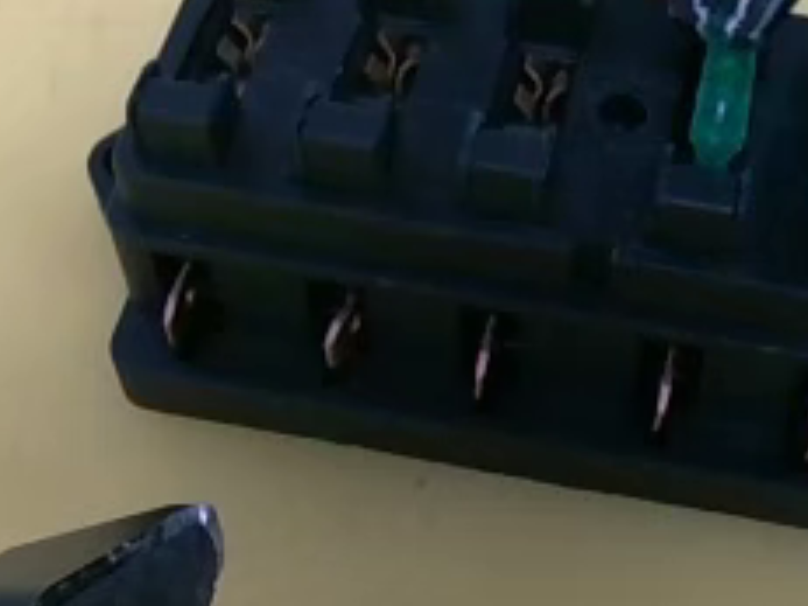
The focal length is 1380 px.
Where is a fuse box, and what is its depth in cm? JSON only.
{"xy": [596, 274], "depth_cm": 12.7}
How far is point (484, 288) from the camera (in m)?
0.127
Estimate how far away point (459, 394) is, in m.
0.137
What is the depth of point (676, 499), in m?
0.139
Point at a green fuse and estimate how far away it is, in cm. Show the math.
Pixel: (725, 106)
Edge pixels: (712, 169), (734, 45)
Size in pixels = √((734 - 712)² + (169 - 45)²) = 126 px
True size ≈ 1.1 cm
Distance = focal length · true size / size in pixels = 1380 · 1.1 / 126 = 12.0 cm
